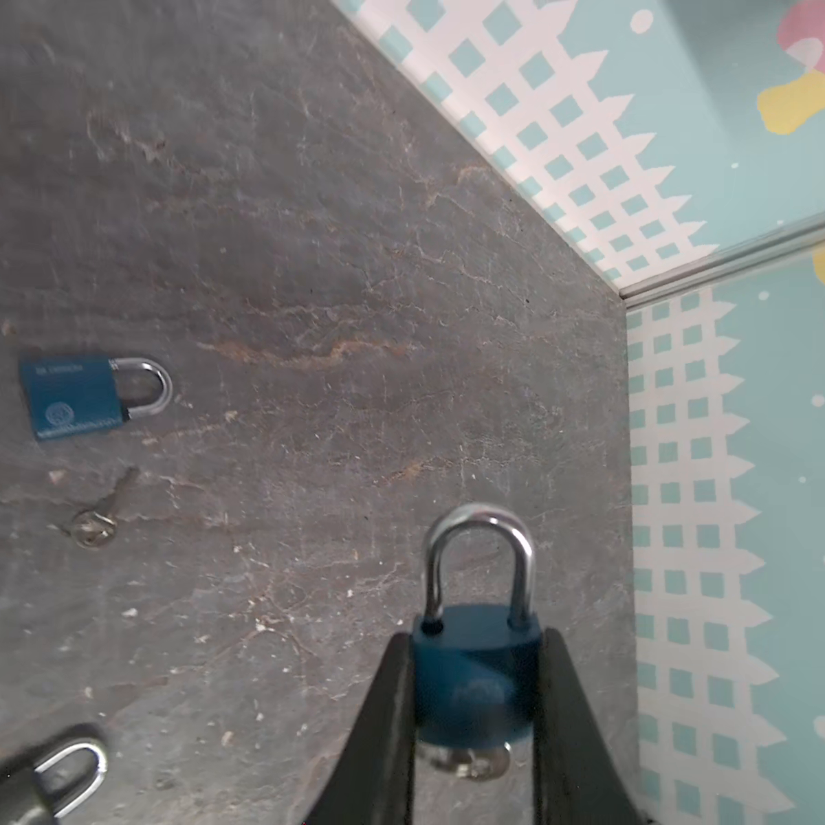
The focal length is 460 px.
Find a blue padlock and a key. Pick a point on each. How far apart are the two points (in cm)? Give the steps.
Blue padlock: pixel (72, 397), depth ≈ 23.0 cm
Key: pixel (91, 528), depth ≈ 23.8 cm
Gap in the image plane ≈ 6.3 cm
Depth gap = 23.8 - 23.0 = 0.8 cm
Straight-line distance = √(gap in the image plane² + depth gap²) = √(6.3² + 0.8²) = 6.4 cm
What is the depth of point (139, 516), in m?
0.253
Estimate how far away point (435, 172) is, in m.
0.489
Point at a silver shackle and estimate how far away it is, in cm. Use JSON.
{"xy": [467, 517], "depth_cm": 9.5}
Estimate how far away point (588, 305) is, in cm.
70.0
